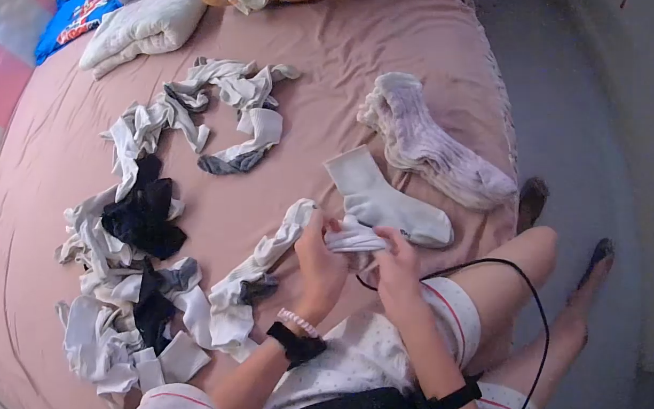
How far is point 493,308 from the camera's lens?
39.8 centimetres

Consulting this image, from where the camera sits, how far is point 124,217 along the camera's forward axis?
0.570m

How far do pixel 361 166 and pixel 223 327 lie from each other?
13.81 inches

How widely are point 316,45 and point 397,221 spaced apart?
0.418 metres

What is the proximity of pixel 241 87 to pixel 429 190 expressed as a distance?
15.92 inches

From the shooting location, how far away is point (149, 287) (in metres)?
0.518

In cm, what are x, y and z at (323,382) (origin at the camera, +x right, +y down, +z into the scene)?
(0.2, 22.0, 36.7)

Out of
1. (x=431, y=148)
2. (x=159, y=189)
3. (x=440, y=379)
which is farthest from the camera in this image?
(x=159, y=189)

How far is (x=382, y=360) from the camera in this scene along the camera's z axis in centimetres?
37.6

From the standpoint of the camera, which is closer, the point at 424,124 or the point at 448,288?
the point at 448,288

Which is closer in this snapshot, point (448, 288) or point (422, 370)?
point (422, 370)

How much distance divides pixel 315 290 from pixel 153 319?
33.2cm

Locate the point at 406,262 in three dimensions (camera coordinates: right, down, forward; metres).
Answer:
(0.101, 0.070, 0.400)

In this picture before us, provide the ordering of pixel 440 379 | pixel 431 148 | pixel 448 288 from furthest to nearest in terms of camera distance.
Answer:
pixel 431 148, pixel 448 288, pixel 440 379

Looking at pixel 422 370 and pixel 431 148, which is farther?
pixel 431 148

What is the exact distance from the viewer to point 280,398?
358 mm

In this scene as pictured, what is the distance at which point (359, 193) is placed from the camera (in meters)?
0.537

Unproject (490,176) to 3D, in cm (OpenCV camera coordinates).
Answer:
(25.1, -4.5, 45.8)

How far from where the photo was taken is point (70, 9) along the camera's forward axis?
934mm

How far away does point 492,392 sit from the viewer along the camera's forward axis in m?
0.378

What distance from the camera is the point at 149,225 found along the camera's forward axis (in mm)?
581

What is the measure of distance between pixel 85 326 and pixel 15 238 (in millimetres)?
546

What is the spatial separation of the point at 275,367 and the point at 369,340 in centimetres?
12.6
